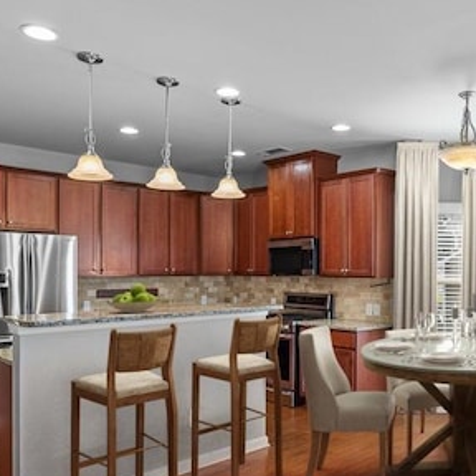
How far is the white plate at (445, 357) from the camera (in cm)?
319.2
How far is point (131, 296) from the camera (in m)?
3.588
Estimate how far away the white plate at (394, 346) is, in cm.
369.2
